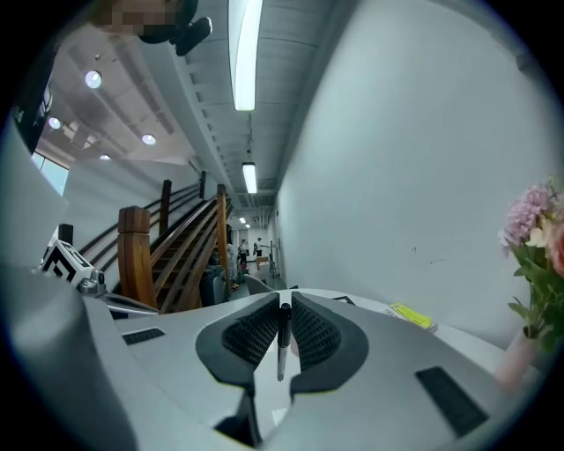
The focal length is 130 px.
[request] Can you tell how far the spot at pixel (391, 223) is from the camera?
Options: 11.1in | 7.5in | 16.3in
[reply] 16.3in
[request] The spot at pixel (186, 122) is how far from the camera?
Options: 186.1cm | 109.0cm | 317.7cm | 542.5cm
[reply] 109.0cm
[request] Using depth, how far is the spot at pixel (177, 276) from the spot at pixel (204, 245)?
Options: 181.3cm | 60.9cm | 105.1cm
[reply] 105.1cm
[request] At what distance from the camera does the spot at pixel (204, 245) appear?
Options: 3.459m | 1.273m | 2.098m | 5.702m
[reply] 2.098m
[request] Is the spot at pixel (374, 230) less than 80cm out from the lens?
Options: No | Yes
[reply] Yes
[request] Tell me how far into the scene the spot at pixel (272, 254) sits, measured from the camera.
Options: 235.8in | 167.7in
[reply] 167.7in
